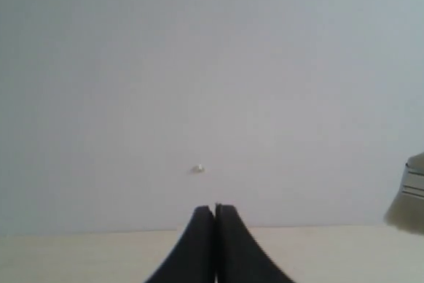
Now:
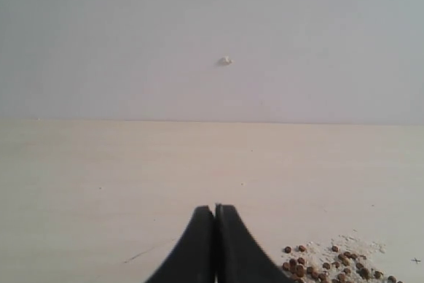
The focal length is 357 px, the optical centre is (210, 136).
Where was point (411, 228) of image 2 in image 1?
out of view
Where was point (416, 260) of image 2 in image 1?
out of view
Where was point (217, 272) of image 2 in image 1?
on the gripper
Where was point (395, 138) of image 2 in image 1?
[365, 244]
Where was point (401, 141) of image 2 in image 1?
[371, 247]
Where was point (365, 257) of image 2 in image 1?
out of view
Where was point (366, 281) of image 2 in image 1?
out of view
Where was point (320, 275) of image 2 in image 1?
out of view
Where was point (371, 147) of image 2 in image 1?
[343, 255]
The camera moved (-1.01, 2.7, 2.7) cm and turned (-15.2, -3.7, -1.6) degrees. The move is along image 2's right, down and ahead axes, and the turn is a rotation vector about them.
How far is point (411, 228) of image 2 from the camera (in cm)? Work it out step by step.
In image 1: out of view, so can't triangulate
Depth ~ 46.9 cm
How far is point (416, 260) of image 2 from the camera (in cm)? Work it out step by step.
In image 1: out of view, so can't triangulate
Depth ~ 41.6 cm
